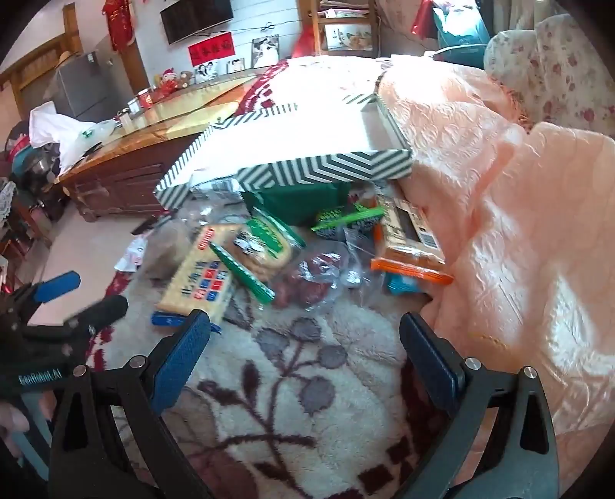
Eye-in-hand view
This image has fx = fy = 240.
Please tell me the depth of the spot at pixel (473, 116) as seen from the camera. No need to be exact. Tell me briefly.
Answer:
Close to 240mm.
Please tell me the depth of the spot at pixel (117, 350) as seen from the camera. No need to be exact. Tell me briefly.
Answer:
Close to 173mm.
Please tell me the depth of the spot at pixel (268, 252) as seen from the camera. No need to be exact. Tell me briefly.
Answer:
Close to 220mm.
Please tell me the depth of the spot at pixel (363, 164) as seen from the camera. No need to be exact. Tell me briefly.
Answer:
Close to 253mm.
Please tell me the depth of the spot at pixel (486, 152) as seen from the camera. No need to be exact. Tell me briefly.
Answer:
Close to 164mm.
